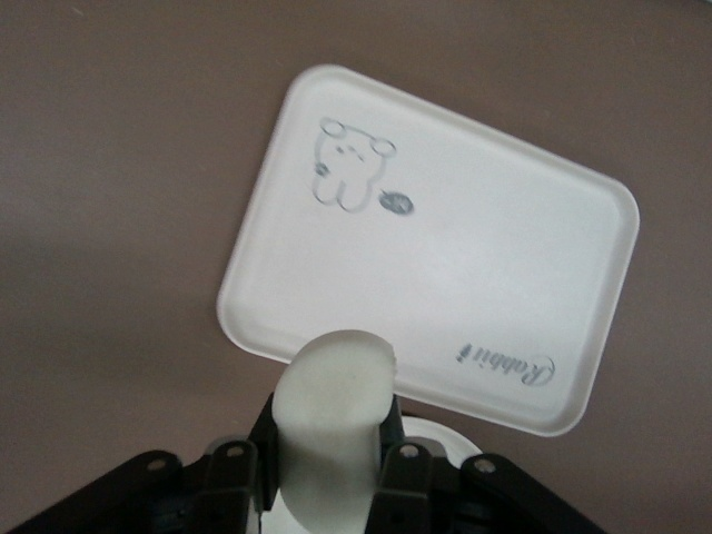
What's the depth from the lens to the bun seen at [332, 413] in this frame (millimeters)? 135
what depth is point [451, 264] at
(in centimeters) 34.3
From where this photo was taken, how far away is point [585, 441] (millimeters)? 366
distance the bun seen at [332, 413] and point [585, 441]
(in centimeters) 32.4
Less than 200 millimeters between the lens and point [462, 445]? No
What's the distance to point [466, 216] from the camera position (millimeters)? 345
